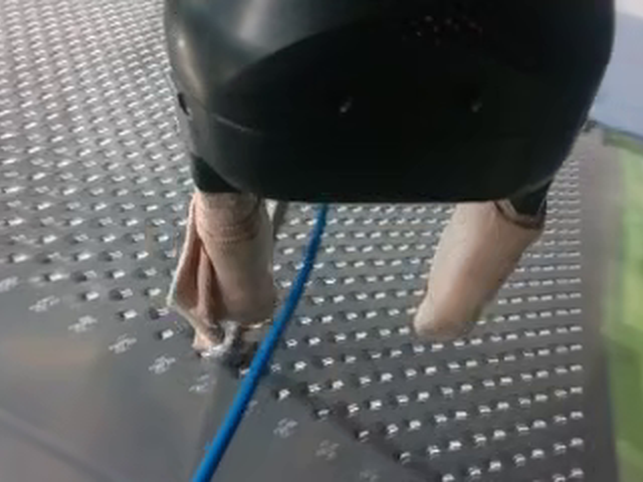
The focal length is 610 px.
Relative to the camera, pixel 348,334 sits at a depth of 12.4 in.
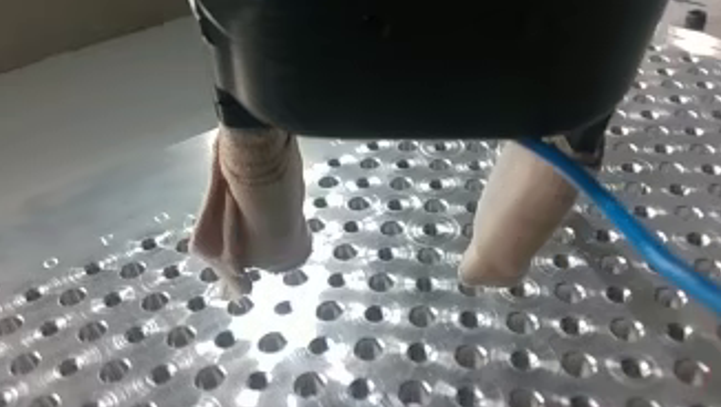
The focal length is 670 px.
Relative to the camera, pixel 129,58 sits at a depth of 91.0 in.
